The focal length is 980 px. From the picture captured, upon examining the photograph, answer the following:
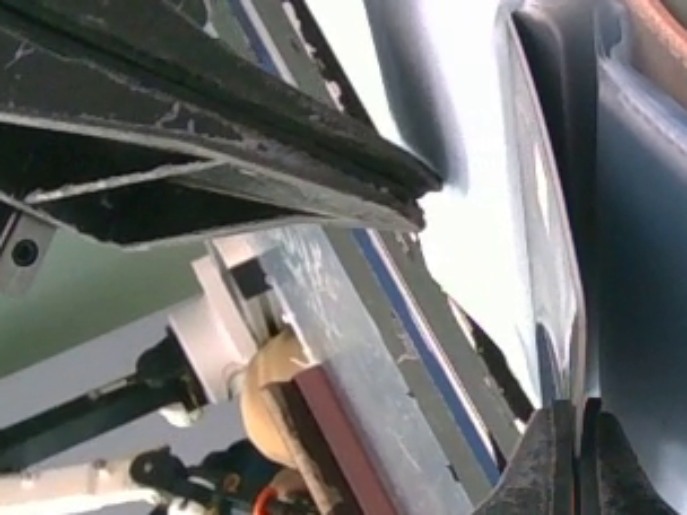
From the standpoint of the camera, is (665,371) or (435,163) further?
(435,163)

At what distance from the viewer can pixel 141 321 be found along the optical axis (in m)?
2.204

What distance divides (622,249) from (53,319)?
7.032 ft

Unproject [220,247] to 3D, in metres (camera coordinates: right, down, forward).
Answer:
(-0.102, -0.008, 0.914)

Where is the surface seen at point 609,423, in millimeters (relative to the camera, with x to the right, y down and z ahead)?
(35, 22, 126)

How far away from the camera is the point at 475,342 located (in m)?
0.269

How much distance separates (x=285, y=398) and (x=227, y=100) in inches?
21.29

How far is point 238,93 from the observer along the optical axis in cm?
17.5

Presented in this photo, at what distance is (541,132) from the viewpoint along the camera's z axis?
0.123 meters

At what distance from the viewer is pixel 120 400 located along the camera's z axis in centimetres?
109.5

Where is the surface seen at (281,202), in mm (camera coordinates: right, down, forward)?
(-11, -11, 200)

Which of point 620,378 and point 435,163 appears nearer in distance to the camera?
point 620,378

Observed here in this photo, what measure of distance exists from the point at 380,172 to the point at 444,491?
0.278m

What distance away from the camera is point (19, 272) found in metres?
0.230

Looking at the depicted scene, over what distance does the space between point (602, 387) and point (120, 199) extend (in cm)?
11.7

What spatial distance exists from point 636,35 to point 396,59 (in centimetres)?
6.8

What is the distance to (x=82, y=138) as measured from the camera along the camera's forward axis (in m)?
0.206

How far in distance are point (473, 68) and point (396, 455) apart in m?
0.414

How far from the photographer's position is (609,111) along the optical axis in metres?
0.115

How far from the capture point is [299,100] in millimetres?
177
